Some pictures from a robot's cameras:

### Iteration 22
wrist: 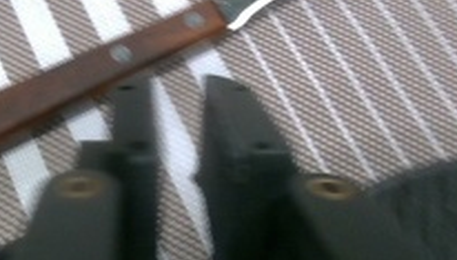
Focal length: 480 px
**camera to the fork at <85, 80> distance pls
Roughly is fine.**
14 centimetres


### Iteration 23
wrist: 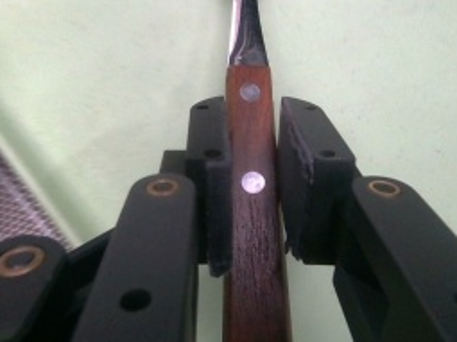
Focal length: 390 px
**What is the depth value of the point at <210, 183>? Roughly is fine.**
8 centimetres


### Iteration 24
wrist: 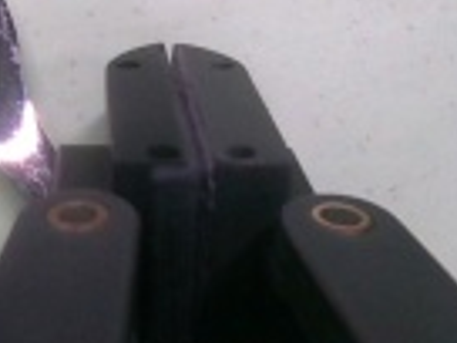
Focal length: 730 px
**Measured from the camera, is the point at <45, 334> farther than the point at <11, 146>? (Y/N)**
N

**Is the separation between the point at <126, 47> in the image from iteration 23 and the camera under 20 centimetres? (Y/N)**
Y

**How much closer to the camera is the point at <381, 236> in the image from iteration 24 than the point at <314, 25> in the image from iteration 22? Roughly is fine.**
10 centimetres

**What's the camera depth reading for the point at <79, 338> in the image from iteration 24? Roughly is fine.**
6 centimetres

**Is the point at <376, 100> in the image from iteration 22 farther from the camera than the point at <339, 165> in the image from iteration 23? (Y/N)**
Y

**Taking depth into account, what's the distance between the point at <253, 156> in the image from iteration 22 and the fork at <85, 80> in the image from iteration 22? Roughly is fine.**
8 centimetres

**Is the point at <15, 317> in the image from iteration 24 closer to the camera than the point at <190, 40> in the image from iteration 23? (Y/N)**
Y

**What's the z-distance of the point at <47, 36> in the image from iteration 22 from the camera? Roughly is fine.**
16 centimetres

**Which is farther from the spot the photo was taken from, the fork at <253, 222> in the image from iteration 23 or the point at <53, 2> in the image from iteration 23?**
the point at <53, 2> in the image from iteration 23

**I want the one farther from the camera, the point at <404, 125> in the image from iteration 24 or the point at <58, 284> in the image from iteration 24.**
the point at <404, 125> in the image from iteration 24

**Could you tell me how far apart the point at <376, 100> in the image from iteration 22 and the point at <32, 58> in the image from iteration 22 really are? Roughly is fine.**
11 centimetres

